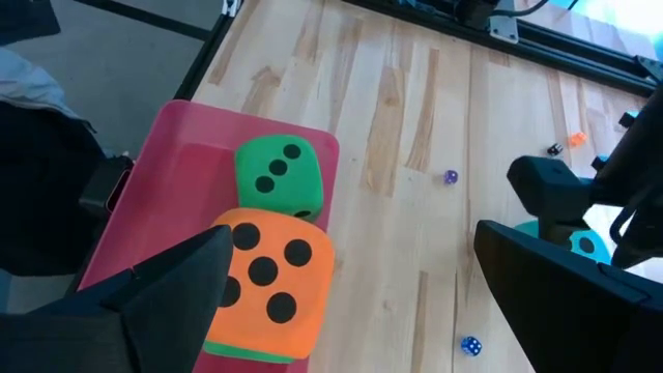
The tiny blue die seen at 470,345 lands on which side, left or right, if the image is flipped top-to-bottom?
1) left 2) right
2

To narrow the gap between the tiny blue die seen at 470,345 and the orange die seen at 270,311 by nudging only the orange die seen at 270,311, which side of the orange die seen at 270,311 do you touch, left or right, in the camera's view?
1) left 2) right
1

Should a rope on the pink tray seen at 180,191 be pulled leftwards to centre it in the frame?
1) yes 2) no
2

